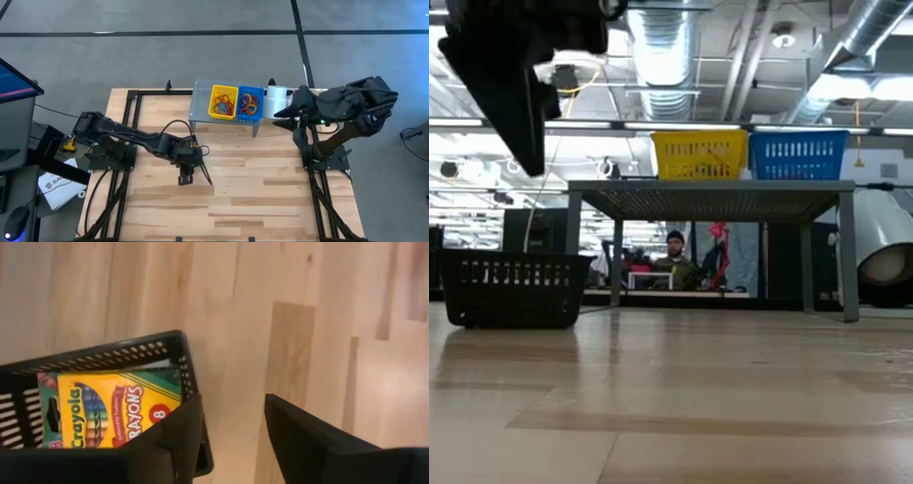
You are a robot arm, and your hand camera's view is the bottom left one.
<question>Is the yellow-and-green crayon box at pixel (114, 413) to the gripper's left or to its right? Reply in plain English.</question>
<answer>The side of the gripper that the yellow-and-green crayon box at pixel (114, 413) is on is the left.</answer>
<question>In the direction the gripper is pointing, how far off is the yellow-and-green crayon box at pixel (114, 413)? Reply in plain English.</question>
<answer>Only counting the approach direction, the yellow-and-green crayon box at pixel (114, 413) is forward of the fingertip plane by 2.2 inches.</answer>
